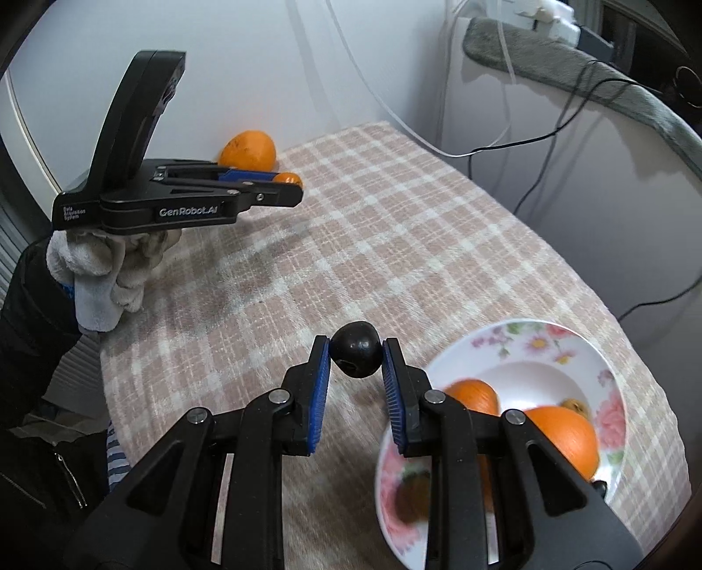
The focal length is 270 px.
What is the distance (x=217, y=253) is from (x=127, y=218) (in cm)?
13.8

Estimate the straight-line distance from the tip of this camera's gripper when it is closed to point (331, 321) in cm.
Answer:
6.8

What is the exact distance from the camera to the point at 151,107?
0.290ft

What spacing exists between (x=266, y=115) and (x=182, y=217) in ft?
0.82

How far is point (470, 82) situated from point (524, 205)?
9.06 inches

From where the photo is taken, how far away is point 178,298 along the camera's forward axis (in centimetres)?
21.0

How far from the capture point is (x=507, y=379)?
145mm

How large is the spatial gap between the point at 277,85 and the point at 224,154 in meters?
0.11

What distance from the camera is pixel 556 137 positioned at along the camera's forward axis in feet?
0.85

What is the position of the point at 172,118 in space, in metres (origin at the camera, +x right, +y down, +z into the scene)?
(-0.216, -0.189, 0.227)

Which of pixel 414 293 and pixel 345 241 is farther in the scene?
pixel 345 241

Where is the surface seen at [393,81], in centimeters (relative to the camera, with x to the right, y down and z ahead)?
(6.4, -30.9, 34.2)

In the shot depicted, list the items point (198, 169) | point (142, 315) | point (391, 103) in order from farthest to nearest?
point (391, 103), point (142, 315), point (198, 169)

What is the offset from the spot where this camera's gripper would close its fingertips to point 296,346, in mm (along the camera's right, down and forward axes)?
(-41, 13, 54)

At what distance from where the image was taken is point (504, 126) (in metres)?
0.33

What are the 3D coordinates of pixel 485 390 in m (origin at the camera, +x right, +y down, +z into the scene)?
(0.063, 0.054, 0.110)

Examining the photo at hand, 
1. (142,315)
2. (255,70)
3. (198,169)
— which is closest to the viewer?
(198,169)

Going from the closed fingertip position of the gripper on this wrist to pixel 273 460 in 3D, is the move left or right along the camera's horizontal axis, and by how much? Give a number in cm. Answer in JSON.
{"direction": "left", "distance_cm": 2.0}

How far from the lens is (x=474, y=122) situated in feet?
1.24

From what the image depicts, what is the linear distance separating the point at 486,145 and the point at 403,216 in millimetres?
283

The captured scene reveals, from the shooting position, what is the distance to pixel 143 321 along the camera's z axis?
0.645 feet

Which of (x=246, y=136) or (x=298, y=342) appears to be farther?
(x=246, y=136)

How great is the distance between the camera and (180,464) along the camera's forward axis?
4.3 cm

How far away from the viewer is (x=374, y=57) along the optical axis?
29.6 centimetres

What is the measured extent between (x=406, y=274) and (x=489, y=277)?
7.1cm

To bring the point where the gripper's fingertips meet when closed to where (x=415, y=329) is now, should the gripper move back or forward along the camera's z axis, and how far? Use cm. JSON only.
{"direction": "forward", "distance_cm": 5.6}

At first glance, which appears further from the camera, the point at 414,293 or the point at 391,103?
the point at 391,103
